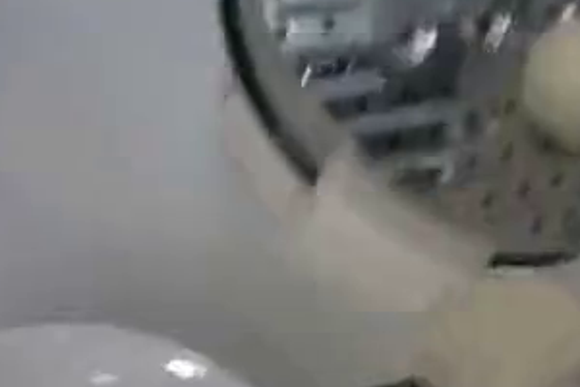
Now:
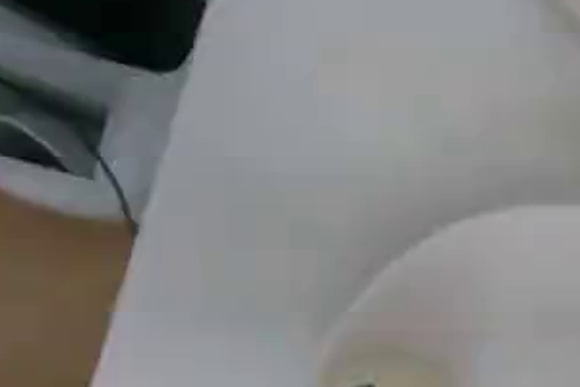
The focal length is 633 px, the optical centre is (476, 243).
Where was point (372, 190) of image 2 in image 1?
out of view
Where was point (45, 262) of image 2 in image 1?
out of view
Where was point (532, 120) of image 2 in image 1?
[175, 247]
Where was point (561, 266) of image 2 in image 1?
out of view
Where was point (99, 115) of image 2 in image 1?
out of view
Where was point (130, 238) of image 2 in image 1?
out of view
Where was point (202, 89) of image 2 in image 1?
out of view
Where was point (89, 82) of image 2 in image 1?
out of view
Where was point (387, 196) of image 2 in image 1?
out of view
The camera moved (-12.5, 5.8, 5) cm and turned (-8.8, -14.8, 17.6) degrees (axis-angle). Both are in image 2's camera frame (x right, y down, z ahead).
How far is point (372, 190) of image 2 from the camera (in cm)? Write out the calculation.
Same point in image 1: out of view, so can't triangulate
Depth by eye ≈ 39.2 cm
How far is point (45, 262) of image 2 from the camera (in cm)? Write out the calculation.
Same point in image 1: out of view, so can't triangulate
Depth by eye ≈ 102.4 cm
